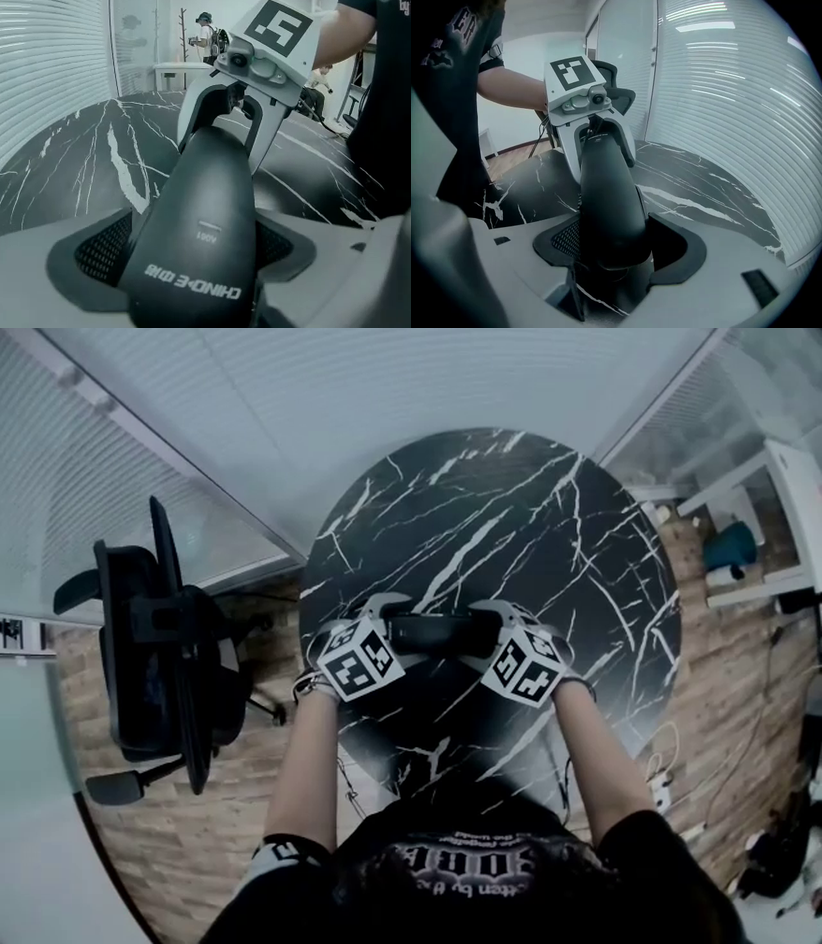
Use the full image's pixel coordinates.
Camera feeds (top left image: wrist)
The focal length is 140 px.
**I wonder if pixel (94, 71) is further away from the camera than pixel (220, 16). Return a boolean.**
false

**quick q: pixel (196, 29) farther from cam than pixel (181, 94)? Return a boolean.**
true

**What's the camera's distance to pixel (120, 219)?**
7.7cm

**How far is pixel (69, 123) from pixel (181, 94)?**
38.0cm

